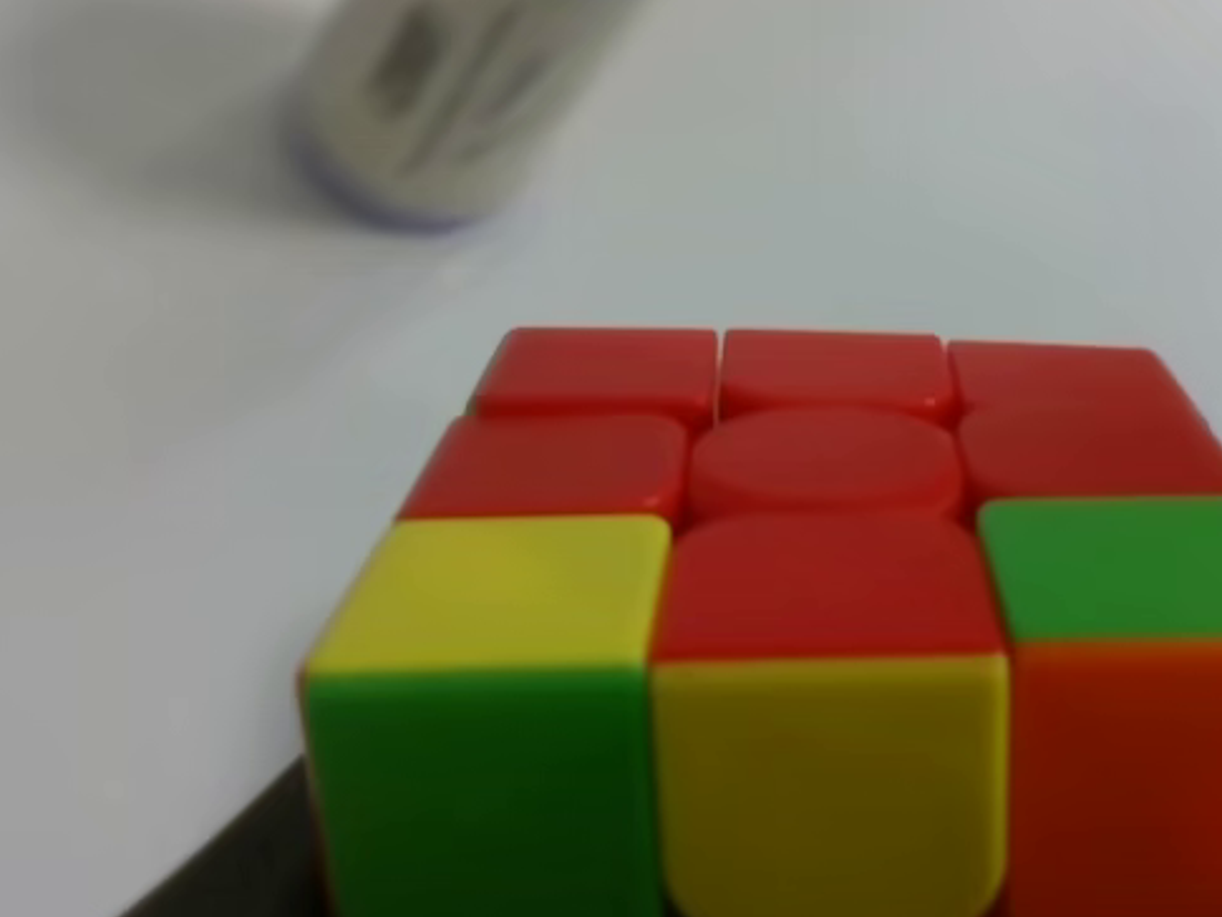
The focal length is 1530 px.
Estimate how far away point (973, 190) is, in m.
0.499
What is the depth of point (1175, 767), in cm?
7.9
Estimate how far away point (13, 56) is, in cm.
35.5
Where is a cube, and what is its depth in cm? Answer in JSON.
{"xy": [474, 678], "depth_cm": 7.7}
